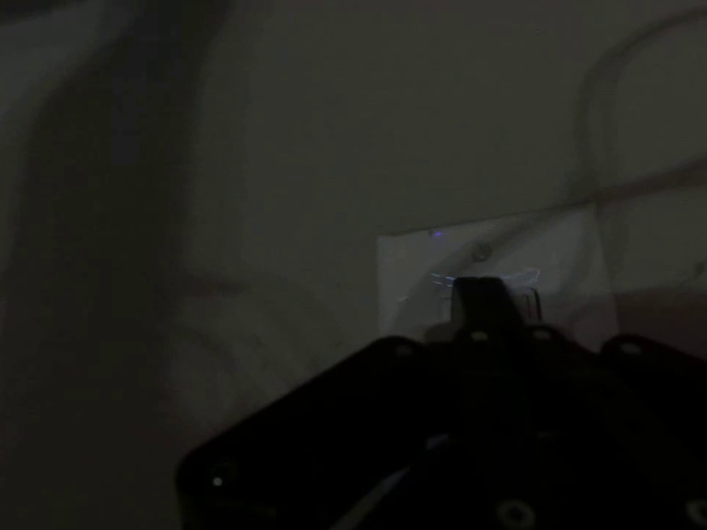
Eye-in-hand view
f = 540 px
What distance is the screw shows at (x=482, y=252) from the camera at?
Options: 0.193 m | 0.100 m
0.193 m
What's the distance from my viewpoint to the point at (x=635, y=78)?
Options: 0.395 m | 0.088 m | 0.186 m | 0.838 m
0.186 m
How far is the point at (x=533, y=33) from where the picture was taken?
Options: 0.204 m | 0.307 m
0.204 m
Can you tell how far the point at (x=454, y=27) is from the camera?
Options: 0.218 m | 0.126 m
0.218 m
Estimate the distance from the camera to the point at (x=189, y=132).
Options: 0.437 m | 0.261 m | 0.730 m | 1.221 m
0.261 m
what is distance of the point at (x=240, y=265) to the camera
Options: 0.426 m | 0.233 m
0.233 m
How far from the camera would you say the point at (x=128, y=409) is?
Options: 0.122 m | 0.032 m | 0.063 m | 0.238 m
0.238 m
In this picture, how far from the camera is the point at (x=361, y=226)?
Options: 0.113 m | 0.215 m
0.215 m
